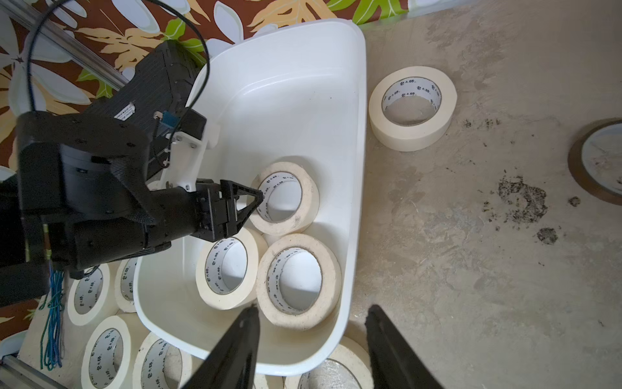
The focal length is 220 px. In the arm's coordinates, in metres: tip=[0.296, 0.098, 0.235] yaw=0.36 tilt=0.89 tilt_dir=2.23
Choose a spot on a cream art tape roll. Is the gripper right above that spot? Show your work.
Cream art tape roll: at (210, 273)
Spot straight below the gripper: (367, 298)
Gap right in the picture ≈ -0.242 m
Gap up in the picture ≈ 0.030 m
Picture right, in the arm's axes = (cos(yaw), sin(yaw)) = (cos(0.36), sin(0.36)) = (0.936, 0.352)
Picture up, in the arm's axes = (-sin(yaw), cos(yaw)) = (-0.352, 0.936)
Move = gap right × picture right + gap up × picture up = -0.242 × (0.936, 0.352) + 0.030 × (-0.352, 0.936) = (-0.237, -0.057) m
Goal = tip + move = (0.296, 0.098) + (-0.237, -0.057) = (0.059, 0.041) m
Length of the move = √((-0.237)² + (-0.057)²) = 0.244 m
Lined up (within 0.02 m)? 0.244 ≥ 0.02, so no
